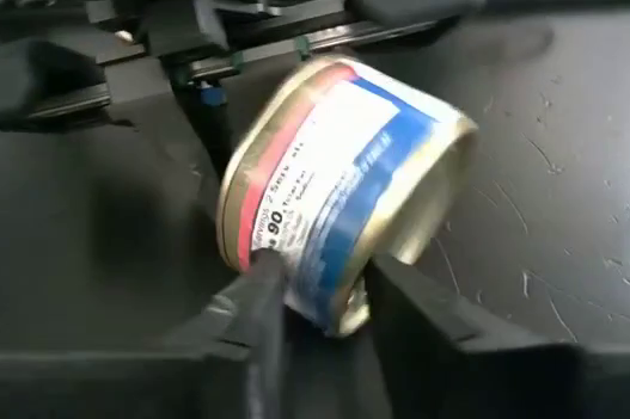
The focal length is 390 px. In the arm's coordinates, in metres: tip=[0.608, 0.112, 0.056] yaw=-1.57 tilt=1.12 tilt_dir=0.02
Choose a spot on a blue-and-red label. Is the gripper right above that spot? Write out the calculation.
Blue-and-red label: pixel (331, 168)
Where the gripper would land: (332, 267)
Error right in the picture ≈ 0.000 m
Error up in the picture ≈ 0.016 m
Picture right, in the arm's axes = (cos(yaw), sin(yaw)) = (cos(-1.57), sin(-1.57)) = (0.001, -1.000)
Picture up, in the arm's axes = (-sin(yaw), cos(yaw)) = (1.000, 0.001)
Move = error right × picture right + error up × picture up = 0.000 × (0.001, -1.000) + 0.016 × (1.000, 0.001) = (0.016, 0.000) m
Goal = tip + move = (0.608, 0.112) + (0.016, 0.000) = (0.624, 0.112) m
Length of the move = √(0.016² + 0.000²) = 0.016 m
Lined up (within 0.02 m)? 0.016 < 0.02, so yes
